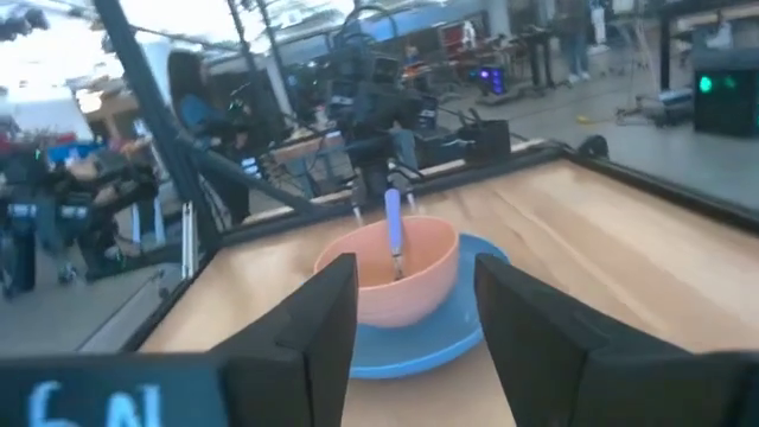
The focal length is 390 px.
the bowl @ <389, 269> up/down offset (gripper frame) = 171 millimetres down.
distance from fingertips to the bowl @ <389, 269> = 354 millimetres.
